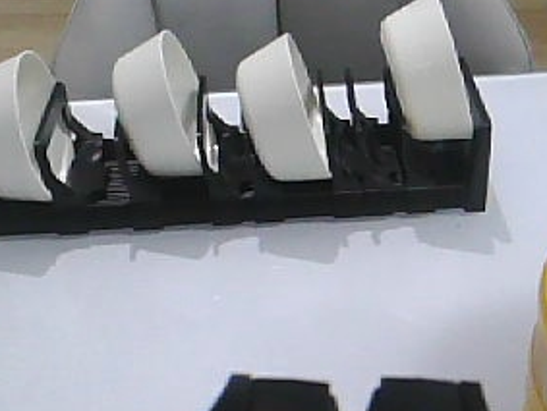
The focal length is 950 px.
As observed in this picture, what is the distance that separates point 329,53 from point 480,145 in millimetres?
360

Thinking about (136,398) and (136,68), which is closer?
(136,398)

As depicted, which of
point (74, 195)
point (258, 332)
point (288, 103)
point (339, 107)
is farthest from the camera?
point (339, 107)

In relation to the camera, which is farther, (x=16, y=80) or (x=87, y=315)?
(x=16, y=80)

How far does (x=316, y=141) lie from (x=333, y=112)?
0.121 m

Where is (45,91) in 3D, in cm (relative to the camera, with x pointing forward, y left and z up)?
(76.3, 17.7, 8.9)

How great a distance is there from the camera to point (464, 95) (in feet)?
2.231

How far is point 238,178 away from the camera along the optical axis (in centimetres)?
74.2

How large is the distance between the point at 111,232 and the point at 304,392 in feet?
2.128

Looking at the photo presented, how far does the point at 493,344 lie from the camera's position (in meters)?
0.609

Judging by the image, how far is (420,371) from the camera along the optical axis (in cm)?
59.6

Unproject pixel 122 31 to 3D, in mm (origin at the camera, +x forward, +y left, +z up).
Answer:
(957, 147, 171)

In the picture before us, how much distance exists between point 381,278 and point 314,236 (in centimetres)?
7.3

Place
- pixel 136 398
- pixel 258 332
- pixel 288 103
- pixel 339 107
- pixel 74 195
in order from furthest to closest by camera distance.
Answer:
pixel 339 107
pixel 74 195
pixel 288 103
pixel 258 332
pixel 136 398

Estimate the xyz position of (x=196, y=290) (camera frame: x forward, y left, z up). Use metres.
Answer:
(0.677, 0.055, -0.060)

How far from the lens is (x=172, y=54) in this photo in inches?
29.20

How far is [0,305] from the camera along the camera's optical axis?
0.677 metres

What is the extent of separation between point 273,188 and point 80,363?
202mm

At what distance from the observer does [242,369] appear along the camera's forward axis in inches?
23.99

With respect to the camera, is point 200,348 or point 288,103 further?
point 288,103

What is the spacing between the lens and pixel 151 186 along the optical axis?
2.436 feet

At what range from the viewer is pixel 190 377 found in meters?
0.606

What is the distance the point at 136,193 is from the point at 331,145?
6.28 inches
